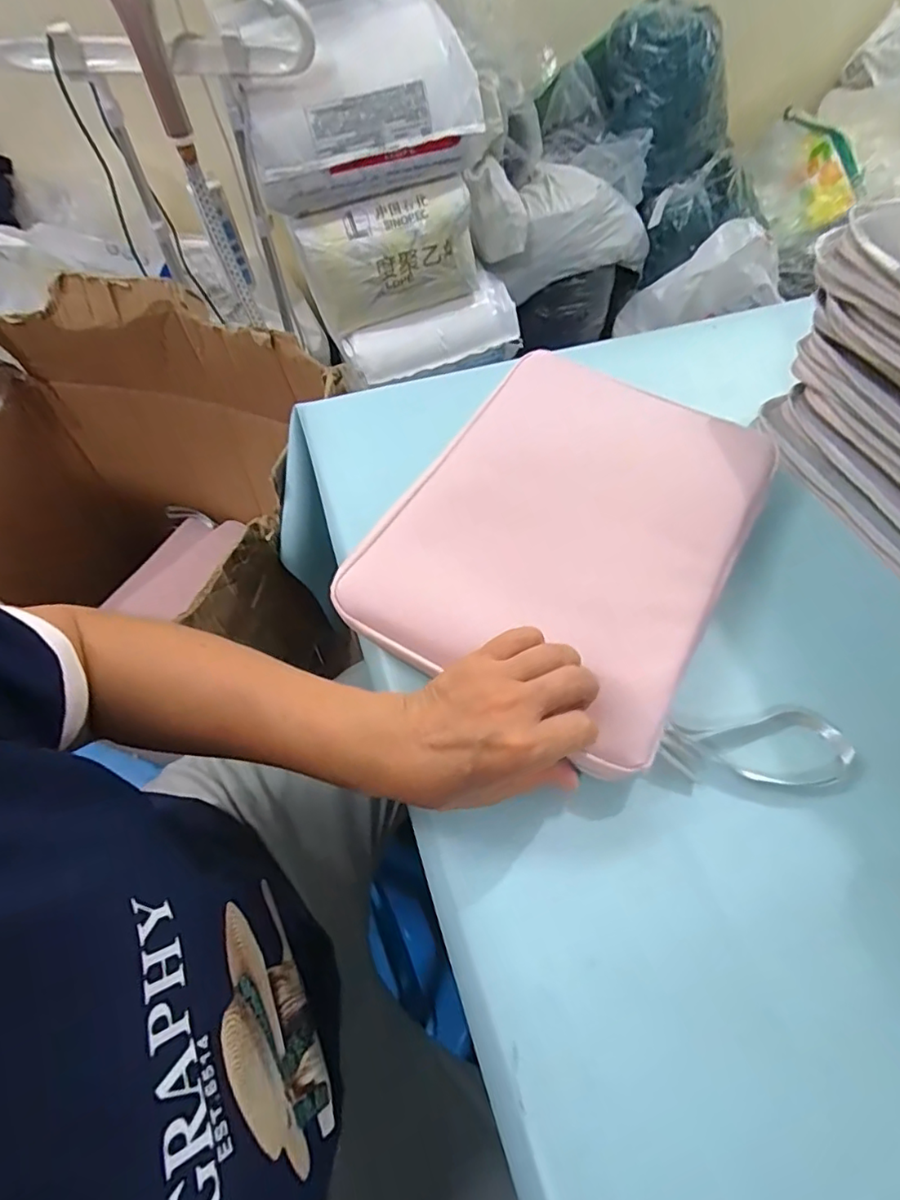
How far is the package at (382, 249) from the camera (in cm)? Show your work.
Edges: (304, 278), (470, 233)
Physical size: about 32.9 cm
Size in the image = sqrt((470 - 304)^2 + (278 - 233)^2) = 172 px
Focal length: about 560 px
Depth = focal length * physical size / size in the image = 560 * 32.9 / 172 = 107.1 cm
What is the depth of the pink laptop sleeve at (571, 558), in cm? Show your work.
Edges: (737, 424), (590, 775)
Physical size: about 26.7 cm
Size in the image = sqrt((737 - 590)^2 + (775 - 424)^2) = 381 px
Depth = focal length * physical size / size in the image = 560 * 26.7 / 381 = 39.2 cm
